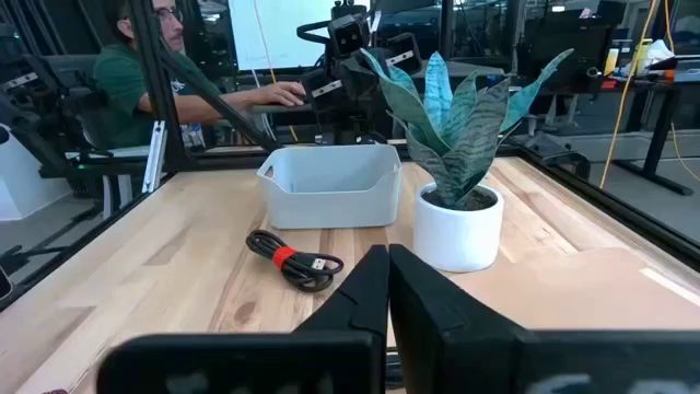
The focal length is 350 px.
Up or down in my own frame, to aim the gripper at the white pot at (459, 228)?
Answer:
down
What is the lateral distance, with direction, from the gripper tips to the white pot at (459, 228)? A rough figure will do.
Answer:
10 cm right
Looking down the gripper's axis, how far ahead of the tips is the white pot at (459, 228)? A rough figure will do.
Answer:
~24 cm
